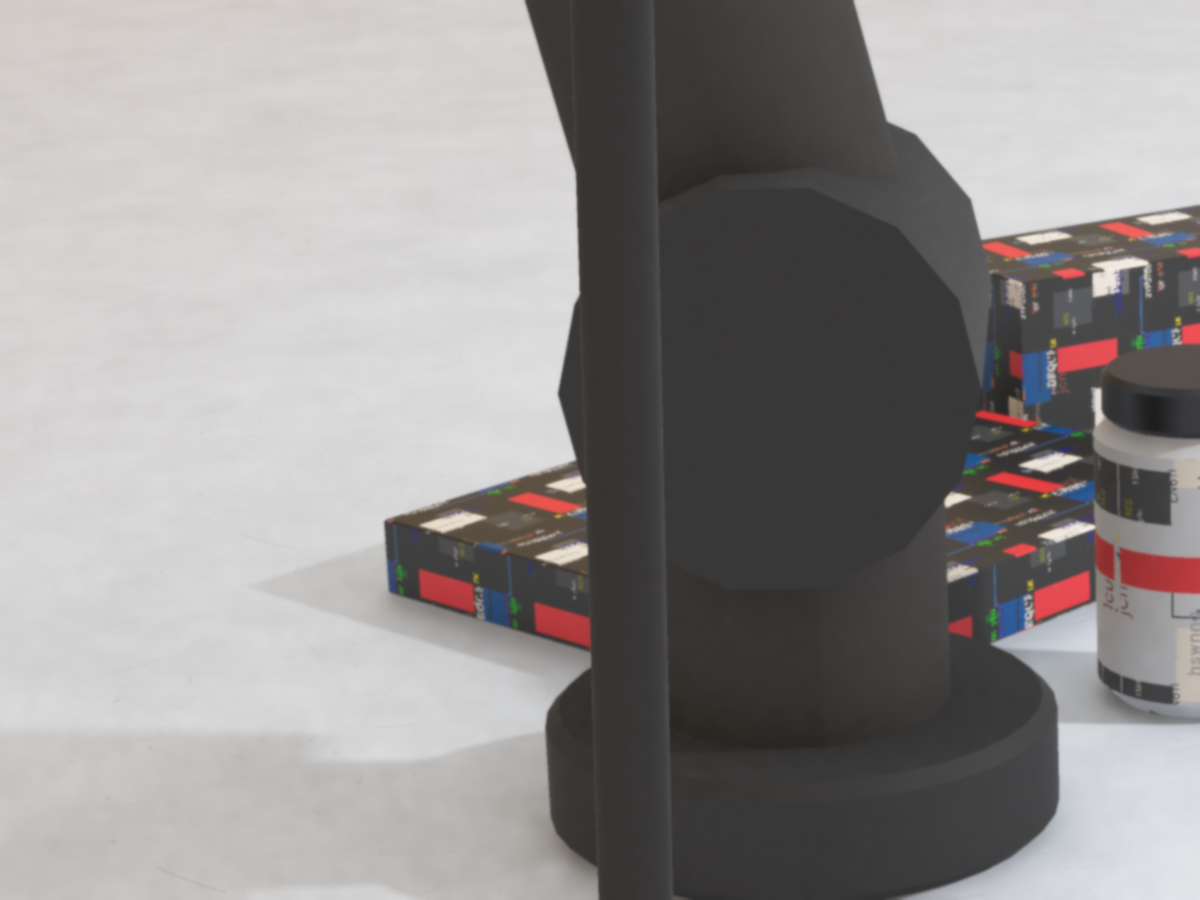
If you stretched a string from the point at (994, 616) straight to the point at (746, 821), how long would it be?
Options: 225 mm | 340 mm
225 mm
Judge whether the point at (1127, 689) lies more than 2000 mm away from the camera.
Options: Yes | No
No
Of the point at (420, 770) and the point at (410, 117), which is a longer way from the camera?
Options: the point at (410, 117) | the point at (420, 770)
the point at (410, 117)
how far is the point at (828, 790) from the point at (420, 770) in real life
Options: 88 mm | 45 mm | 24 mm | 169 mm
169 mm
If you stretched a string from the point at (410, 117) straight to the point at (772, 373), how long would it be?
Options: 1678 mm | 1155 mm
1155 mm
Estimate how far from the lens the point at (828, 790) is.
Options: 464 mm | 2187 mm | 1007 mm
1007 mm
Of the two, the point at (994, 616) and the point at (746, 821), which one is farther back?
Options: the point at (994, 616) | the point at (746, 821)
the point at (994, 616)
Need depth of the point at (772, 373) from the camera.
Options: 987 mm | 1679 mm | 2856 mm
987 mm
